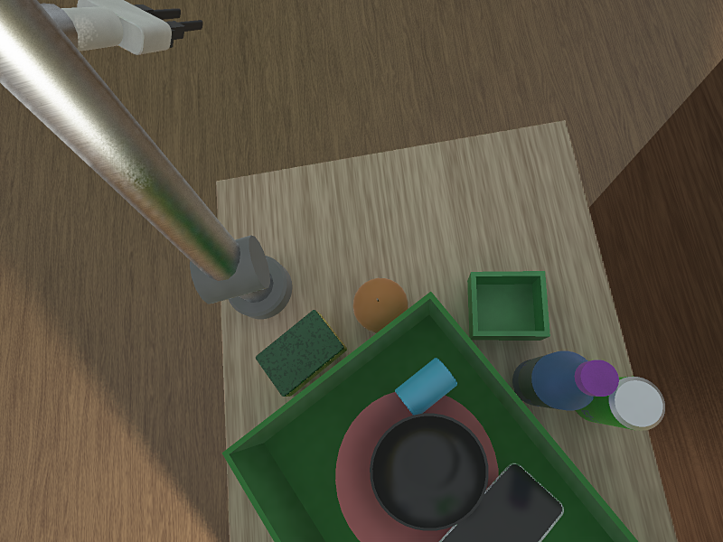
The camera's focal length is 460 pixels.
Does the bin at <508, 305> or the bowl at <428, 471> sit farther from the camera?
the bin
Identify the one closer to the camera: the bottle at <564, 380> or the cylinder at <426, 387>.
the bottle
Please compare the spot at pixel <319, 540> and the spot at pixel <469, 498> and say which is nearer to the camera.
the spot at pixel <469, 498>
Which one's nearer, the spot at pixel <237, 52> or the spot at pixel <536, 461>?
the spot at pixel <536, 461>
